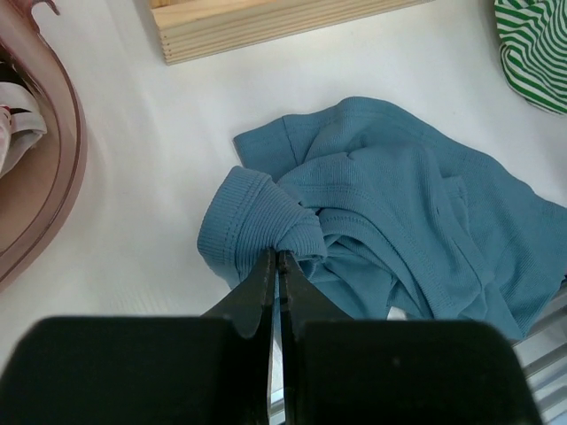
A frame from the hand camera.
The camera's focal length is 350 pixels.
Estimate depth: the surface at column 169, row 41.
It's roughly 11.2 inches from the lens.

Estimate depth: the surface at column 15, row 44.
It's roughly 7.9 inches from the lens.

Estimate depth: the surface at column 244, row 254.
It's roughly 5.9 inches from the lens.

